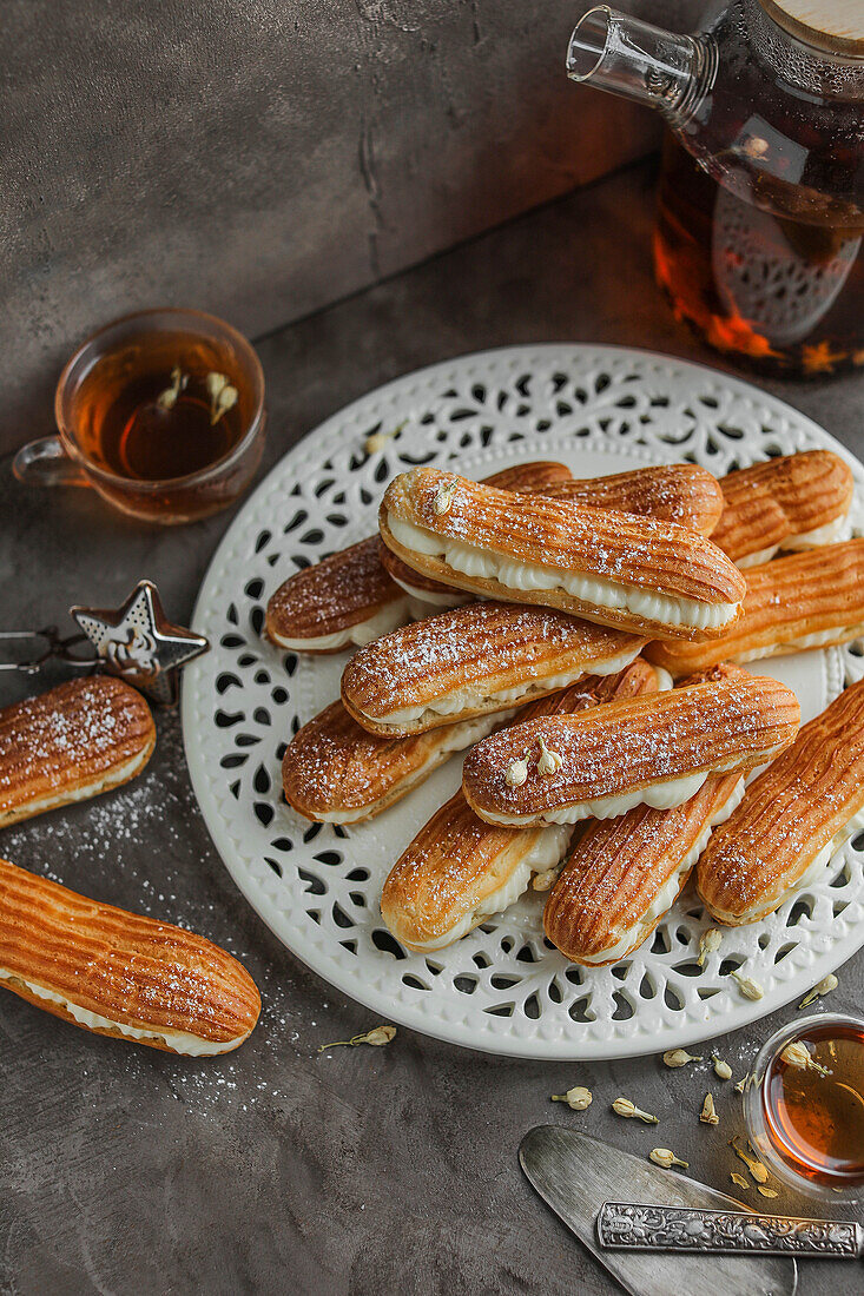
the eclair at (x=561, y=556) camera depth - 57.8 cm
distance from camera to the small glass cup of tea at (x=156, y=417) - 65.6 cm
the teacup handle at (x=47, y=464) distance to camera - 65.6 cm
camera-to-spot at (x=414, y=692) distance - 58.1 cm
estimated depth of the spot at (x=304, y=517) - 66.5 cm
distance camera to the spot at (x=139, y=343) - 65.0 cm
